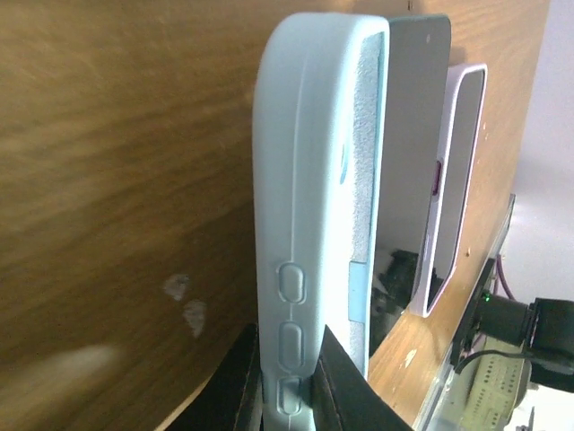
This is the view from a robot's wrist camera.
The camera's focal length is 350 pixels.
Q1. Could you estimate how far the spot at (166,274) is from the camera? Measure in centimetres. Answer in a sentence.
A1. The range from the camera to the spot at (166,274) is 7.3 centimetres.

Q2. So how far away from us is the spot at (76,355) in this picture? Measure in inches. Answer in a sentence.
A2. The spot at (76,355) is at a depth of 2.4 inches.

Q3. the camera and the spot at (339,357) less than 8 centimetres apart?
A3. yes

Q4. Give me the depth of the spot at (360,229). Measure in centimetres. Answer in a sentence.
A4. From where the picture was taken, the spot at (360,229) is about 12.1 centimetres away.

